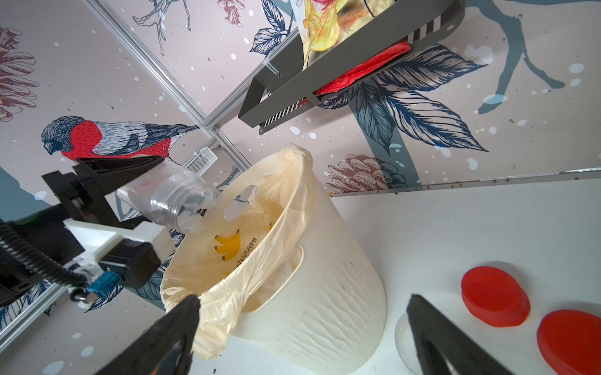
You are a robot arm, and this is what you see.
Looking down the gripper's axis, the fingertips are behind the jar near (169, 199) by 0.146 metres.
Relative to the jaws, the side-to-side position of the bin near (325, 292) is 0.029 metres right.
Measured left/right from the fingertips, the jar near (169, 199) sits 0.154 metres left.
Along the gripper's pointing direction, the bin near (325, 292) lies ahead of the fingertips by 0.119 metres.
